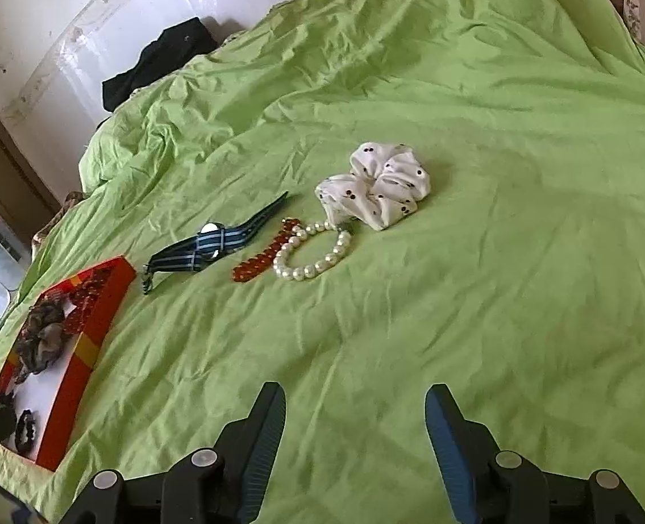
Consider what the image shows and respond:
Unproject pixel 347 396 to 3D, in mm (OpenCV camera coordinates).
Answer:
(12, 71, 173)

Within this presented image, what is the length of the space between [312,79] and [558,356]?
1.574 feet

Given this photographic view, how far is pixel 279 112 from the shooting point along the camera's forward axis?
487mm

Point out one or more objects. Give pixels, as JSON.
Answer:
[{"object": "pearl bracelet", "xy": [312, 255]}]

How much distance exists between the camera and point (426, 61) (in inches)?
16.04

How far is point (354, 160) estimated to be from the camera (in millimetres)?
287

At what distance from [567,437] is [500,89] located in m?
0.34

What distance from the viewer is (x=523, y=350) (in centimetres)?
14.6

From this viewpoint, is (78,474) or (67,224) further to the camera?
(67,224)

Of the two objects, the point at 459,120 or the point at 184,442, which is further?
the point at 459,120

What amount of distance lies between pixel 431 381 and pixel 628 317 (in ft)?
0.37

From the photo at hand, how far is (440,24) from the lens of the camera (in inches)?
15.35

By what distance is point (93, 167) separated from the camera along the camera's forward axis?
691 millimetres

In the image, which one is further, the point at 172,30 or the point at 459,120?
the point at 172,30

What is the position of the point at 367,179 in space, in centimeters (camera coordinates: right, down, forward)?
(3.4, -6.4, 26.6)

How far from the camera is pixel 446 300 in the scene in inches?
7.42

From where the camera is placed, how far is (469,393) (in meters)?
0.14

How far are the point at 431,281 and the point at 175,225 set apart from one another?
1.117ft
